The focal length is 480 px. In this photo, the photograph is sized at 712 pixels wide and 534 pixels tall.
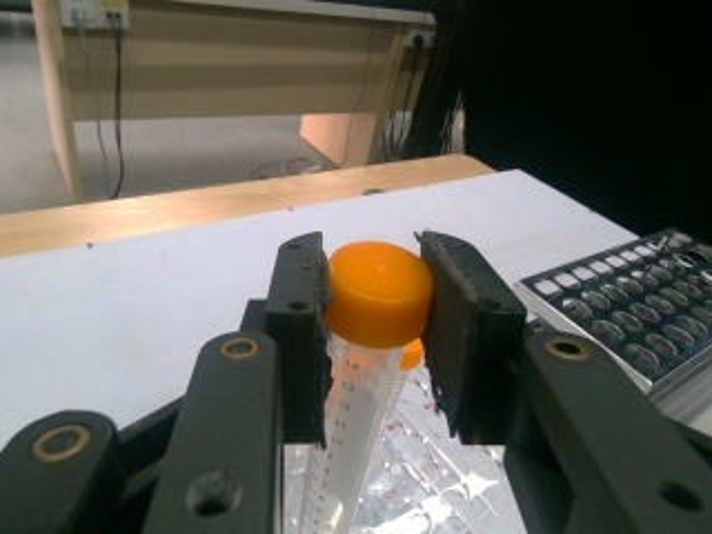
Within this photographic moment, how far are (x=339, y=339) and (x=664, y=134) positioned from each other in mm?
1259

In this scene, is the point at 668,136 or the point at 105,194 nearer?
the point at 668,136

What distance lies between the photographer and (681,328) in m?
0.34

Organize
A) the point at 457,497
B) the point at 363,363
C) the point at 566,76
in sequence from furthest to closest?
the point at 566,76 > the point at 457,497 > the point at 363,363

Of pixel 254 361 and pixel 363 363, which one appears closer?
pixel 254 361

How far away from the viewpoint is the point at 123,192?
5.587 feet

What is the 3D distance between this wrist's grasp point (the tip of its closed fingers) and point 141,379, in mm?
238

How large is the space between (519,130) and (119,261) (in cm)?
133.0

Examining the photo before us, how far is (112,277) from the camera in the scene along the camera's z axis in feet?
1.20

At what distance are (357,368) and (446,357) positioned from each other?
0.070ft

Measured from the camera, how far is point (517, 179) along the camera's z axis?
706mm

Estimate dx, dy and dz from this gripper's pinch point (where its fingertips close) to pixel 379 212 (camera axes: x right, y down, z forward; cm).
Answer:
(2.3, -6.7, 42.8)

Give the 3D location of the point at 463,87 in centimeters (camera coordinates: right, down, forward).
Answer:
(35.4, -59.2, 161.9)

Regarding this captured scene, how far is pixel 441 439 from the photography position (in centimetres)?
31.2

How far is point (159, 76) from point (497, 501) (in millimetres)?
1501

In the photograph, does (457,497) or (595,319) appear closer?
(457,497)

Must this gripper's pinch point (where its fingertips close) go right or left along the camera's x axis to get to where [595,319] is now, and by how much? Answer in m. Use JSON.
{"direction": "right", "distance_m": 0.153}

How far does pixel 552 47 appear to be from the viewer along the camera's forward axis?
1313 mm

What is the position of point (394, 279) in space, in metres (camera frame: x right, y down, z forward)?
(0.008, 0.003, 0.101)

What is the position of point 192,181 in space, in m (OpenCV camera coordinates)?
(-0.648, -0.339, 1.864)

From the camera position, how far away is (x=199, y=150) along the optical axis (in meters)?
2.09

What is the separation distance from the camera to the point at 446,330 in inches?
3.55

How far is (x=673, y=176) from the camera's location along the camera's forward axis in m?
1.11

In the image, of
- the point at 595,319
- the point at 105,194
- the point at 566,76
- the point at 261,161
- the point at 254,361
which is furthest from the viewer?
the point at 261,161

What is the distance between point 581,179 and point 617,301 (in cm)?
107.0

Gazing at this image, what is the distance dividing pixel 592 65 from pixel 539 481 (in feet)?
4.54

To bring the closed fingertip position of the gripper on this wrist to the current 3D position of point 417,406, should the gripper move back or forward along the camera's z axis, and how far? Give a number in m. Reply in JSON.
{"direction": "forward", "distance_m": 0.217}
